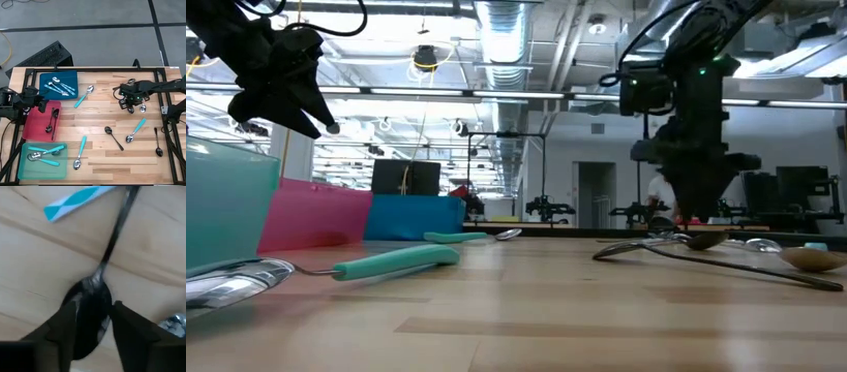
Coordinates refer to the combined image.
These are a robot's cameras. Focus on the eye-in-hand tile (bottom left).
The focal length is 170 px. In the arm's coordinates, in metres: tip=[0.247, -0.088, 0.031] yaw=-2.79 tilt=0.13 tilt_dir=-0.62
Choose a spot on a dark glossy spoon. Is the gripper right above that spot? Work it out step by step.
Dark glossy spoon: at (92, 302)
Spot straight below the gripper: (91, 295)
Offset right in the picture ~ 0.001 m
Offset up in the picture ~ -0.007 m
Picture right, in the arm's axes = (cos(yaw), sin(yaw)) = (cos(-2.79), sin(-2.79)) = (-0.939, -0.344)
Picture up, in the arm's axes = (-sin(yaw), cos(yaw)) = (0.344, -0.939)
Move = offset right * picture right + offset up * picture up = 0.001 * (-0.939, -0.344) + (-0.007) * (0.344, -0.939) = (-0.003, 0.006) m
New position = tip + move = (0.247, -0.088) + (-0.003, 0.006) = (0.244, -0.082) m
Distance to move = sqrt((-0.003)**2 + 0.006**2) = 0.007 m
Lined up (within 0.02 m)? 0.007 < 0.02, so yes
